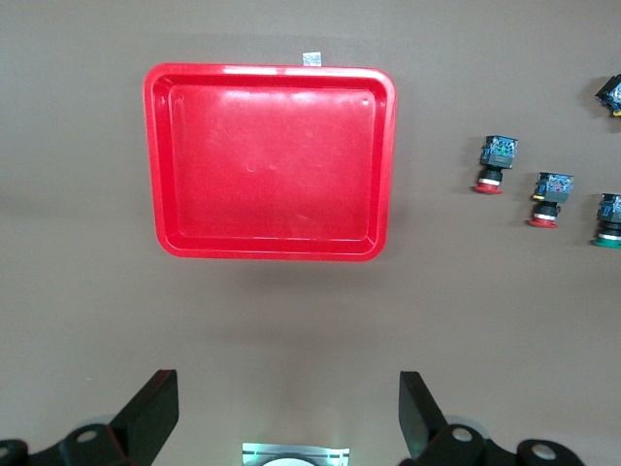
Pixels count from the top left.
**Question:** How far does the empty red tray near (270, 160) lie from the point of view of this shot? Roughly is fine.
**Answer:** 54 centimeters.

